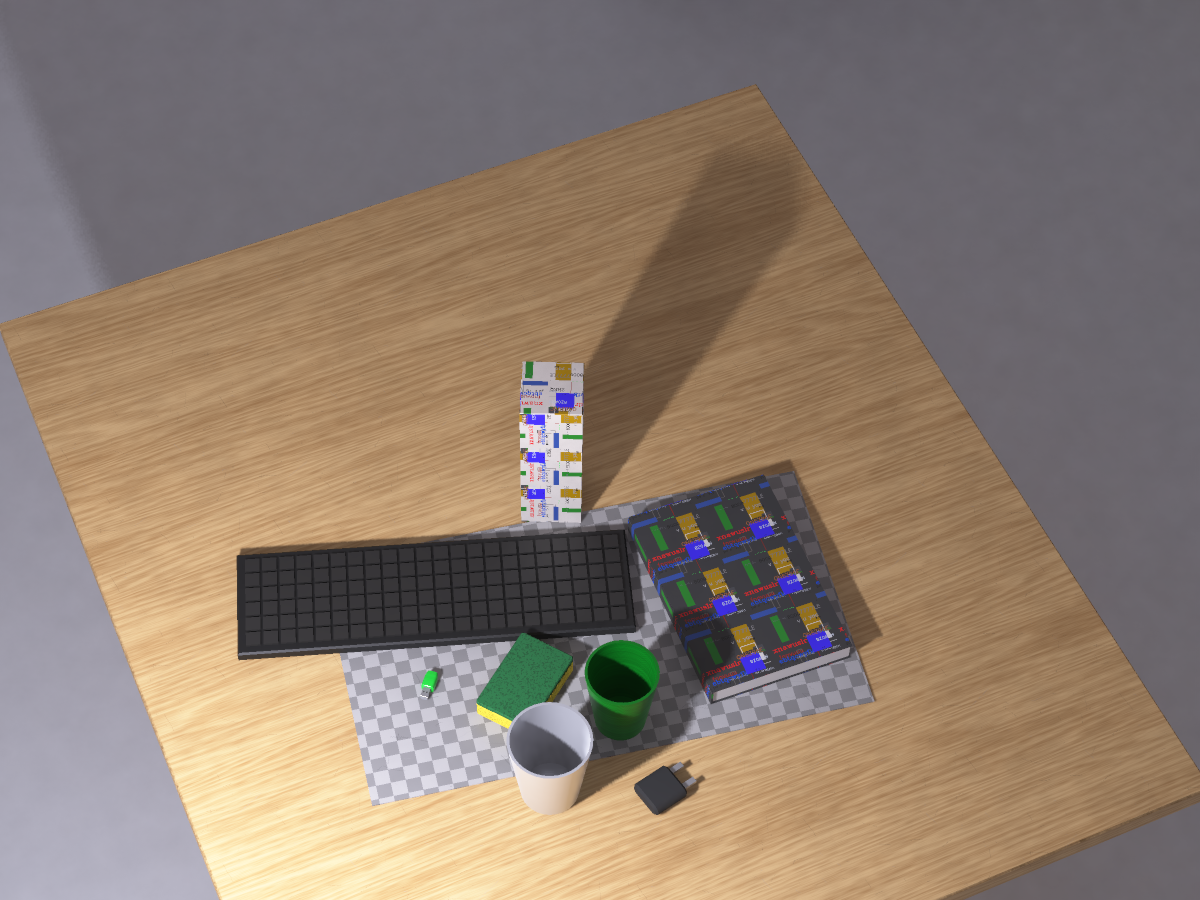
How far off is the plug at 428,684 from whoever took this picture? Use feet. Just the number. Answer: 9.0
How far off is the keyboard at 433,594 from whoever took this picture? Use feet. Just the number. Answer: 9.2
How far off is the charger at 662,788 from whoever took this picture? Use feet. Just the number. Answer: 8.8
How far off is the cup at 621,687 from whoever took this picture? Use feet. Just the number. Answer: 9.0
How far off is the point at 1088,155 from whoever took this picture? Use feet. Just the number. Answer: 13.5
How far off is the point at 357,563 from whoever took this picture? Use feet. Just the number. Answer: 9.3
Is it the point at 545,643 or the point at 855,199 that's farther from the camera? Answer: point at 855,199
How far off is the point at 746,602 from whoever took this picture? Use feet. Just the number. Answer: 9.2
